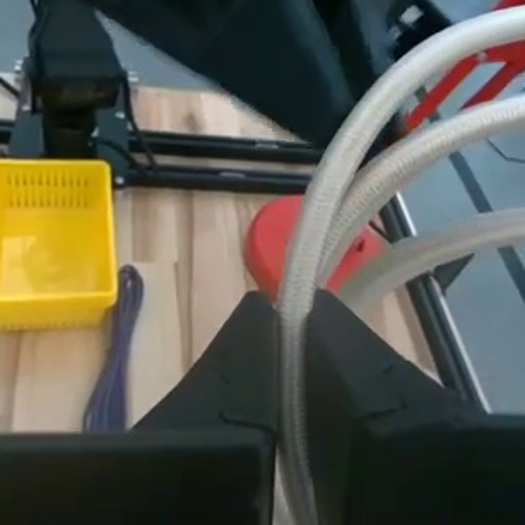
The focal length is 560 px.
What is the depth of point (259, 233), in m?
0.576
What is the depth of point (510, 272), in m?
1.856
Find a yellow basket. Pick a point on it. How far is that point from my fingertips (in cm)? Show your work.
Where the fingertips would meet: pixel (280, 315), depth ~ 10.9 cm
Yellow basket: pixel (43, 262), depth ~ 52.3 cm
Forward = object depth - fingertip depth = 52.3 - 10.9 = 41.4 cm
Right of the fingertips ~ -18.2 cm
Down from the fingertips ~ 2.1 cm
Distance = sqrt(forward**2 + right**2 + down**2) = sqrt(41.4**2 + (-18.2)**2 + 2.1**2) = 45.3 cm
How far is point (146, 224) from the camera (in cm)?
58.4
